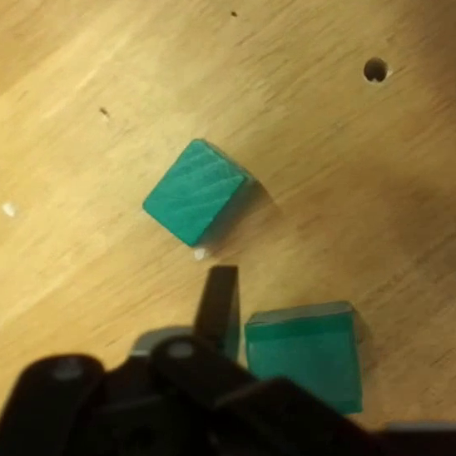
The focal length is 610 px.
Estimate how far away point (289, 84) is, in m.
0.246
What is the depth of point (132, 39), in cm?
24.9
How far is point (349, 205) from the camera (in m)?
0.247
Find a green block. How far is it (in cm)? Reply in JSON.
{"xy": [202, 183], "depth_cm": 21.6}
